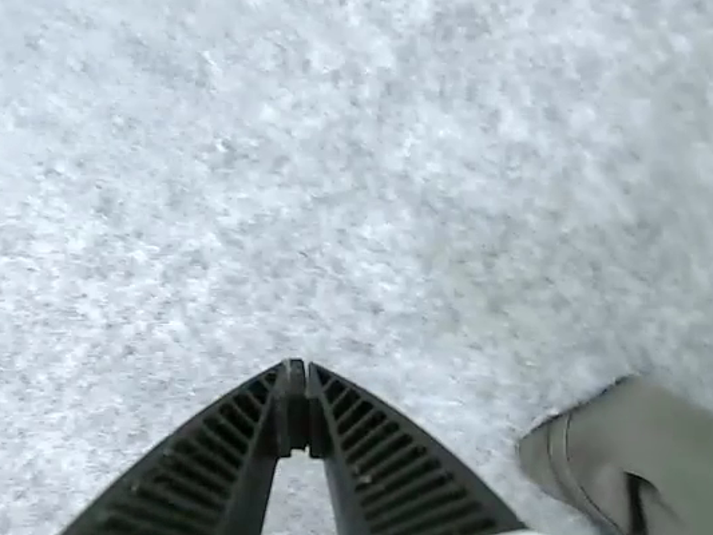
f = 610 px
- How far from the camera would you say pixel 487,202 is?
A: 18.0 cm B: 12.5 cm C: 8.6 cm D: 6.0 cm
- A
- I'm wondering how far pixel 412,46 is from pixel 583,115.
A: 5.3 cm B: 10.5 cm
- A
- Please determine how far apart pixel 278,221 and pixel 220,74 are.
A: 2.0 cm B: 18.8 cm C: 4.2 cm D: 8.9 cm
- C
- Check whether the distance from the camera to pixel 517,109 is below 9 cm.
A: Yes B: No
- B
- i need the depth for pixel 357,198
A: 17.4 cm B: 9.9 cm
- A
